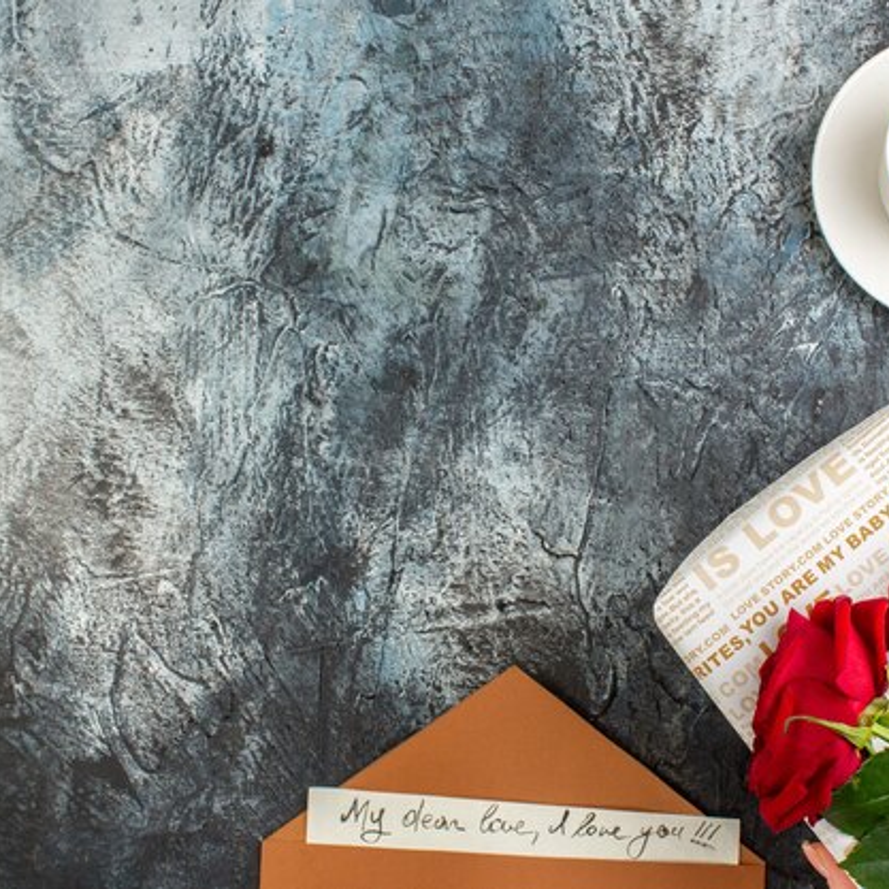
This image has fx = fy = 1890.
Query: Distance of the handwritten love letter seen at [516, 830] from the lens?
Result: 0.888 m
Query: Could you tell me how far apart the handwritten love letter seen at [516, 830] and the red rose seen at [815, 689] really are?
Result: 0.223 m
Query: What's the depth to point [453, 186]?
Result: 0.901 m
